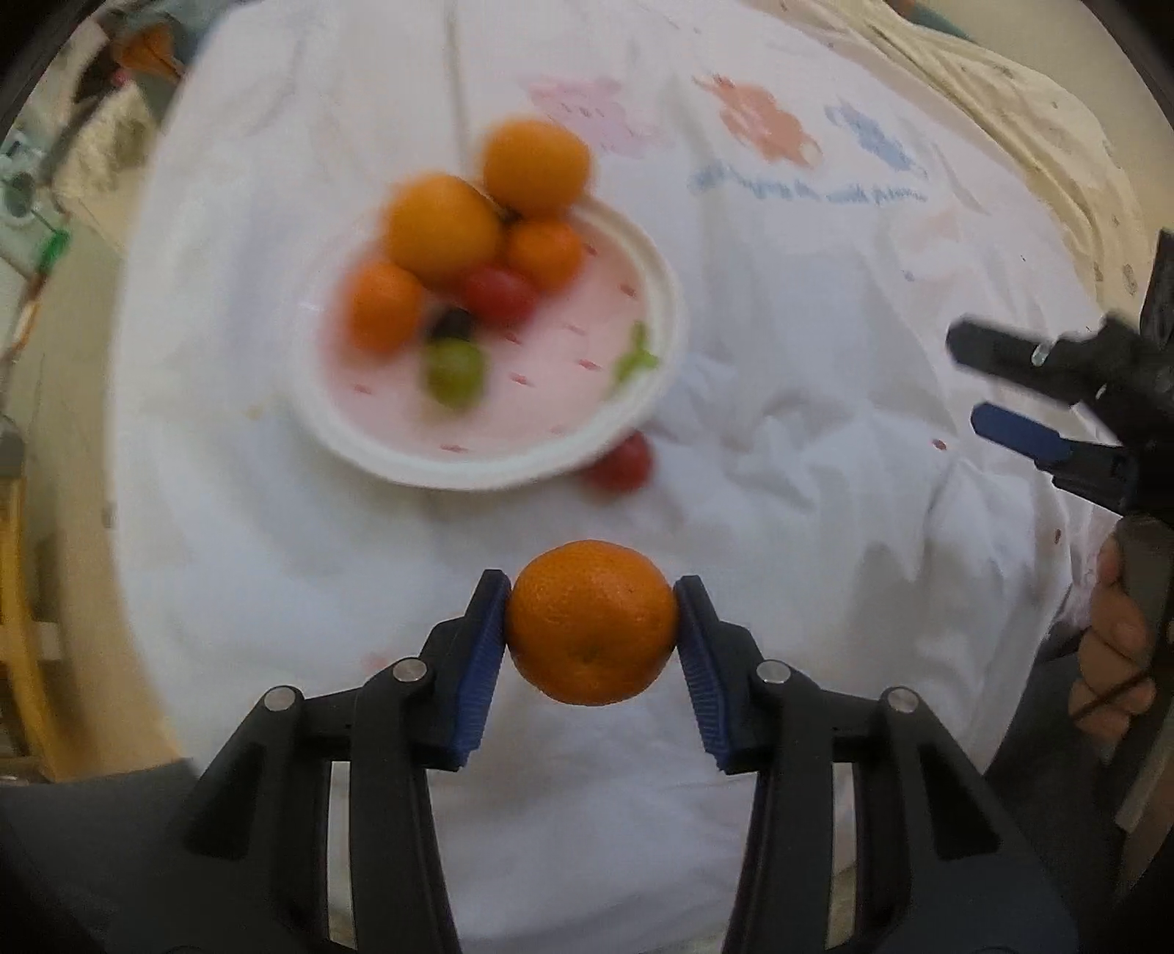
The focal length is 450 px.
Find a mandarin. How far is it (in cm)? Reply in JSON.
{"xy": [591, 620], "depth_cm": 9.7}
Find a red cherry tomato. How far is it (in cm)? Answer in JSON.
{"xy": [500, 295], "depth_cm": 20.0}
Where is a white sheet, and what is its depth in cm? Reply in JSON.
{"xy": [808, 515], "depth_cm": 20.3}
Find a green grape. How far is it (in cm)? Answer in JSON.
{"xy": [453, 369], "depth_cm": 18.2}
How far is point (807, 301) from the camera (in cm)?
24.1
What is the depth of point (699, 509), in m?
0.20
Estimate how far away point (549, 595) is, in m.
0.10
